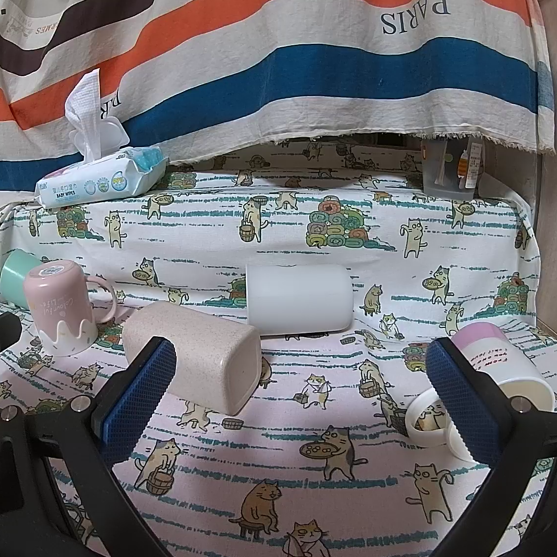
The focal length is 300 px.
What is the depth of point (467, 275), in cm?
36.9
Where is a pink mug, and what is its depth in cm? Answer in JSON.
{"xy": [54, 287], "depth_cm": 23.5}
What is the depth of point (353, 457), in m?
0.169
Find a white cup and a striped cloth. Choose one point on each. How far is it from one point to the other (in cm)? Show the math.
White cup: at (302, 298), depth ≈ 30.0 cm
Striped cloth: at (223, 36), depth ≈ 32.3 cm
Difference in the image plane ≈ 35.4 cm
Depth difference = 32.3 − 30.0 = 2.3 cm
Distance = √(difference in the image plane² + depth difference²) = √(35.4² + 2.3²) = 35.5 cm
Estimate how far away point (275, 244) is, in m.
0.355
